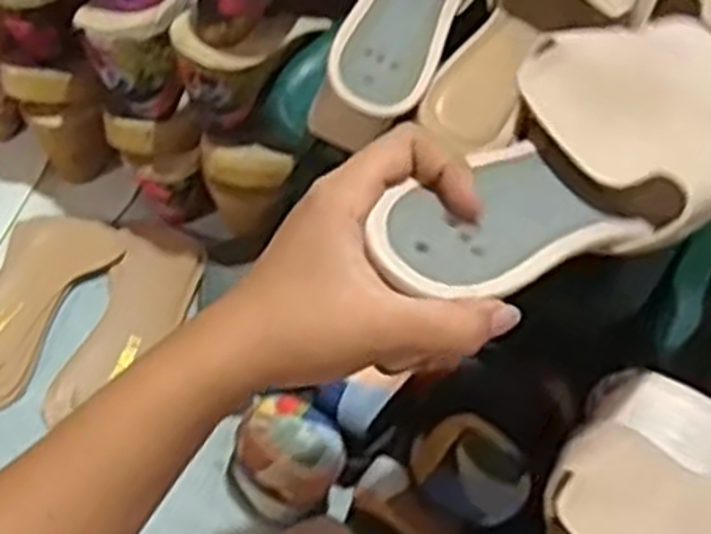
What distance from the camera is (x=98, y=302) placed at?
0.68 metres

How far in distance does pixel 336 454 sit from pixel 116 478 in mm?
246

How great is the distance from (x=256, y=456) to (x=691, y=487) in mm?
221

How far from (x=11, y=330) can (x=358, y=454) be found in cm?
24.6

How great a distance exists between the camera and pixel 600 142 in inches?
17.18

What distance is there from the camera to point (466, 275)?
375mm

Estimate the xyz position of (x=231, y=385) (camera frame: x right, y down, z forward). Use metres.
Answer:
(-0.047, 0.043, 0.359)

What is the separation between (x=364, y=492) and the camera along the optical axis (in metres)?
0.61

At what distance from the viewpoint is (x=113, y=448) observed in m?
0.35

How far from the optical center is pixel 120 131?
24.78 inches

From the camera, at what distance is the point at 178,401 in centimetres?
35.4

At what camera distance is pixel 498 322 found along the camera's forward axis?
14.47 inches

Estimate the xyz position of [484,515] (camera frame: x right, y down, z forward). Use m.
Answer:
(0.062, 0.134, 0.583)

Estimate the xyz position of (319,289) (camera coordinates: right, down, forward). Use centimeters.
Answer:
(-1.5, 0.8, 35.9)

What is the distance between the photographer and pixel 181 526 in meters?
0.61
